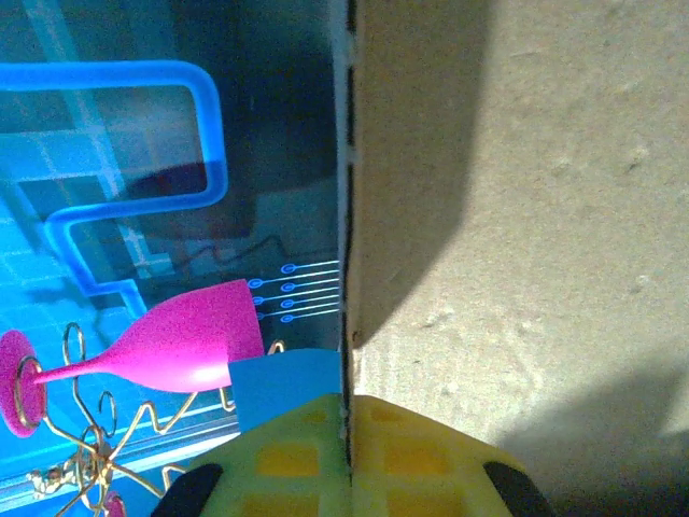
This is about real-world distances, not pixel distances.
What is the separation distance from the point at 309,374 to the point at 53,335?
1.123 feet

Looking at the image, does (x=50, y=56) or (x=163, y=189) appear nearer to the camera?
(x=50, y=56)

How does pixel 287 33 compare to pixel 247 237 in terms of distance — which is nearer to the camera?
pixel 287 33

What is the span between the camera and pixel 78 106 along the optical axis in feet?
0.91

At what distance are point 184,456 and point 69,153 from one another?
1.971ft

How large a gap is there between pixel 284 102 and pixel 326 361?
0.19 meters

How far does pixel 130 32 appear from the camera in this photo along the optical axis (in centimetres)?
25.3

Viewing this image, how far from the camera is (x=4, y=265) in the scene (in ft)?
1.19

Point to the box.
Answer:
[517, 162]

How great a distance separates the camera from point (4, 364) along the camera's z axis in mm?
272

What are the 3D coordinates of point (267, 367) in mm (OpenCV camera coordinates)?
(-50, 67, 270)

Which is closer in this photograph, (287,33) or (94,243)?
(287,33)

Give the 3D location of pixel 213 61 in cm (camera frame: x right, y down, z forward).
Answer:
(-8.9, -13.5, 28.1)

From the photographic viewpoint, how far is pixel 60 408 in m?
0.57

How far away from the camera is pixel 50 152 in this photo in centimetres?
29.6

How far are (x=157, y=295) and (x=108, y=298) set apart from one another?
0.05m

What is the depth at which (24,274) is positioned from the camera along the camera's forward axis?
375 mm

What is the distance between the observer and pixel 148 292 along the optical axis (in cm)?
44.2
